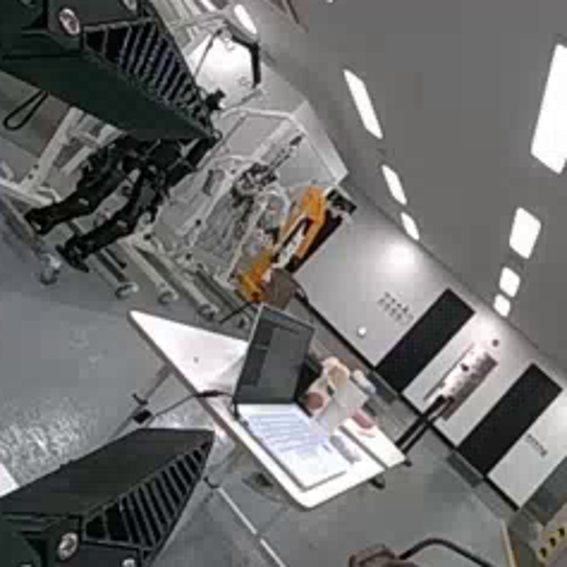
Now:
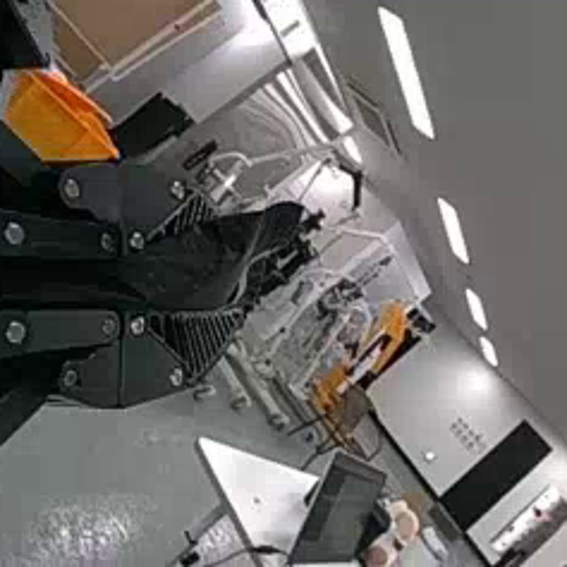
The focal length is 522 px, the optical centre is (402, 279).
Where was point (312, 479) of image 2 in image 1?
[245, 342]
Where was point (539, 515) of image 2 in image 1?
[466, 370]
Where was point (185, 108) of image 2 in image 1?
out of view
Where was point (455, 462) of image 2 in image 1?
[387, 334]
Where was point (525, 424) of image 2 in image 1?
[448, 292]
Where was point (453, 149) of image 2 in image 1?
[351, 12]
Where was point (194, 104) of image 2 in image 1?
out of view
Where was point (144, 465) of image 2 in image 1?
[78, 361]
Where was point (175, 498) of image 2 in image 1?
[117, 387]
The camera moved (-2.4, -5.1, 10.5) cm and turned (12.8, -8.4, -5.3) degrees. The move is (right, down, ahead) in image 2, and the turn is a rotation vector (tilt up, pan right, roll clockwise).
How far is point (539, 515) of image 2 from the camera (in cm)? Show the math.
Same point in image 1: (466, 370)
Lens distortion: small
Without the rotation = (466, 370) rotated by (-12.8, 8.4, 5.3) degrees = (538, 512)
Disparity in y = 512 - 515 = -3 px, too small to triangulate
Depth ≈ 831.2 cm
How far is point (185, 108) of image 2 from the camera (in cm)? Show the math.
Same point in image 1: out of view, so can't triangulate
Depth ≈ 513.0 cm
